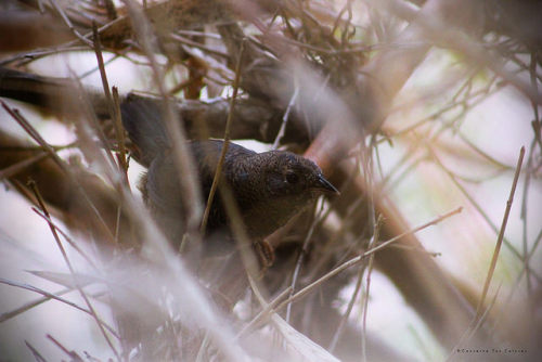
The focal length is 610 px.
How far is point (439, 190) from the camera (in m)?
0.380
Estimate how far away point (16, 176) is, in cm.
36.2
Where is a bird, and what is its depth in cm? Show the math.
Location: (242, 172)
Edges: (136, 153), (337, 192)
Apparent span = sqrt((337 - 136)**2 + (192 - 153)**2) = 205 px
True span ~ 10.9 cm
Depth = focal length * true span / apparent span = 610 * 10.9 / 205 = 32.4 cm
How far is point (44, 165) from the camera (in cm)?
36.7
